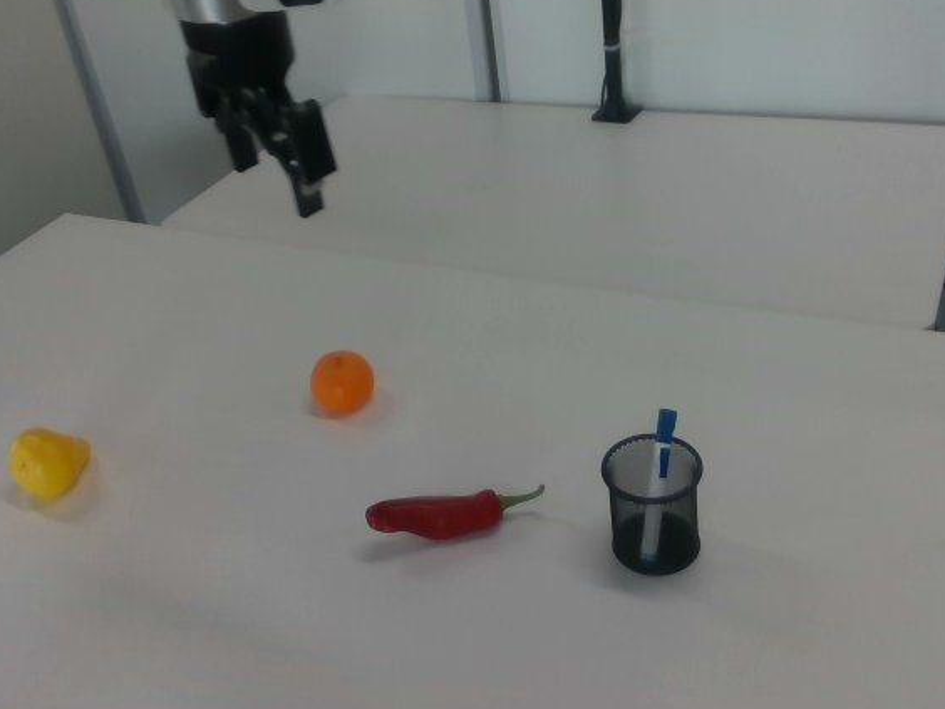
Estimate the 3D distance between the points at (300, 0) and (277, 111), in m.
0.09
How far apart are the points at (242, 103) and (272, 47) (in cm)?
6.5
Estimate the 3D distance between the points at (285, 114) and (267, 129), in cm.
4.6
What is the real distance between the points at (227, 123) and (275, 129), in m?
0.07
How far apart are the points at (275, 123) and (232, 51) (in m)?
0.07
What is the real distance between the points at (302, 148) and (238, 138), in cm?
12.4
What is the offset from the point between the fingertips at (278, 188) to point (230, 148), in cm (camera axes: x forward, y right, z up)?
0.2, -4.0, 3.3
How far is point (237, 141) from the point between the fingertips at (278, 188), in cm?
5.2
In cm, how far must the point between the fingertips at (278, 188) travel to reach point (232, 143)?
5.3
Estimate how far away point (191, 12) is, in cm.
67.8
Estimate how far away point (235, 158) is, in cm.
84.2
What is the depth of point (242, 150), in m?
0.84
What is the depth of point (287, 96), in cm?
74.3
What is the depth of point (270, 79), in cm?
72.8
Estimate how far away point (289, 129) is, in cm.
72.8
